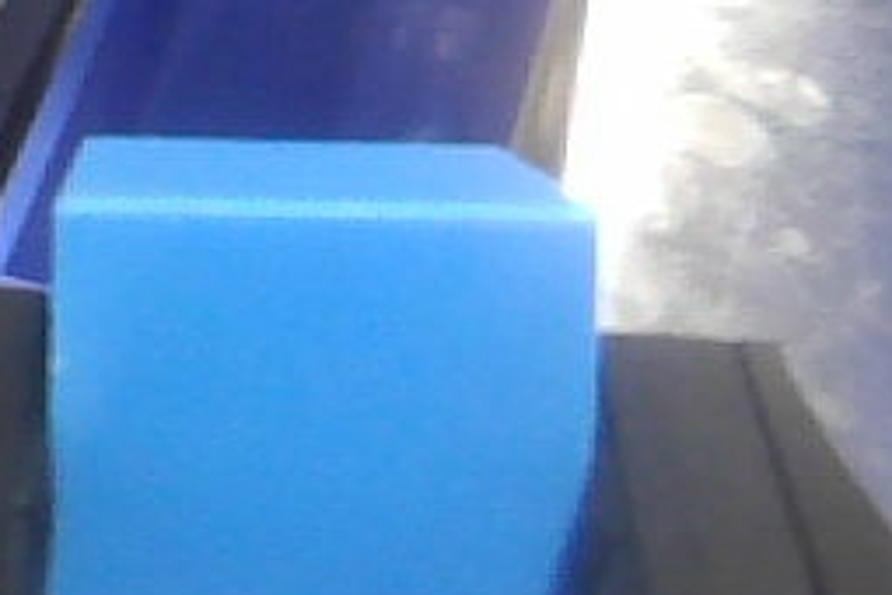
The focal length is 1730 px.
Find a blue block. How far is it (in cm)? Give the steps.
Location: (316, 348)
Edges: (52, 440), (587, 446)
Size in pixels = √((587 − 52)² + (446 − 440)²) = 535 px
Real size ≈ 3.2 cm
Distance = focal length × real size / size in pixels = 1730 × 3.2 / 535 = 10.3 cm
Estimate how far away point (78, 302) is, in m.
0.10
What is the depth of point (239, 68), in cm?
120.0
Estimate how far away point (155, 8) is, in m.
1.12
